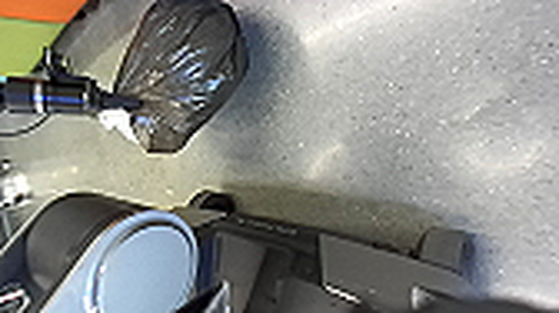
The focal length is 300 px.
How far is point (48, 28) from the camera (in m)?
1.089
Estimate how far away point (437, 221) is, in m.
0.540
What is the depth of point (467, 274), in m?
0.469
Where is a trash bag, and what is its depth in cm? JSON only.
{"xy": [184, 64], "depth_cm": 57.5}
